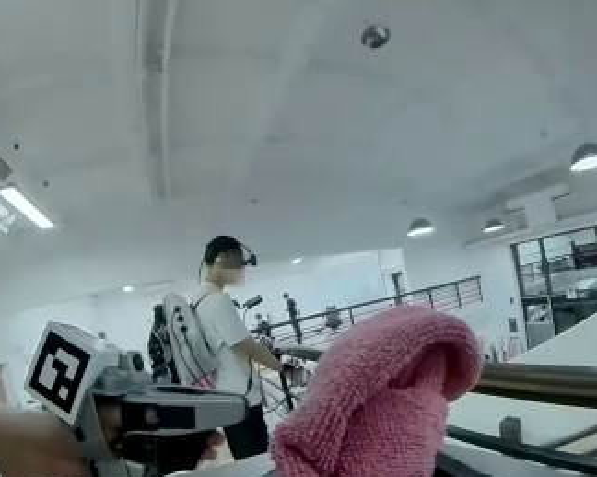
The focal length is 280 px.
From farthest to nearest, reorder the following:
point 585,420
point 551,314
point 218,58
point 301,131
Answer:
point 551,314 → point 301,131 → point 218,58 → point 585,420

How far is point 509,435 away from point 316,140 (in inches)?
178.51

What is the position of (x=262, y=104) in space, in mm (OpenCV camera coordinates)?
(-483, -1663, 3524)

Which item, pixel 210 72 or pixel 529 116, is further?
pixel 529 116

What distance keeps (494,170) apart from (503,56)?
338.7cm

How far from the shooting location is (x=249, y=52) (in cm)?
279.3

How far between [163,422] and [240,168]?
4.75 m

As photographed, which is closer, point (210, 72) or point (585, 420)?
point (585, 420)

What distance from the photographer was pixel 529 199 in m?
5.12

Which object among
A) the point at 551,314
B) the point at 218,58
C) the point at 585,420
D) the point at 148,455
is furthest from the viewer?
the point at 551,314

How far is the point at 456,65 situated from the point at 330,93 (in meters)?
1.61

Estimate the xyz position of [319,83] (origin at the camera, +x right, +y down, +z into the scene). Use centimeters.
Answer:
(18.8, -190.6, 338.7)

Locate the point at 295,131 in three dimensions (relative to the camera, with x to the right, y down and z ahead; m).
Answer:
(-0.075, -1.558, 4.174)

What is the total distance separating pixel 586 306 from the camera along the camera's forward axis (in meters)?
4.92

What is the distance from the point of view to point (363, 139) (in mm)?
4464

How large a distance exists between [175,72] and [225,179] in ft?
7.20

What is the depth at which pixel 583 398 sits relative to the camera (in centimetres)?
31.0

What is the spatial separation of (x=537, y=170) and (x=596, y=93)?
9.323 ft

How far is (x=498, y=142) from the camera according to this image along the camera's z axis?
4.42m

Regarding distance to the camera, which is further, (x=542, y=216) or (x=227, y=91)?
(x=542, y=216)

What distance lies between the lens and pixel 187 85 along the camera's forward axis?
120.32 inches

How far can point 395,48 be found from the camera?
9.451ft

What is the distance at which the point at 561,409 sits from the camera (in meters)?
1.24
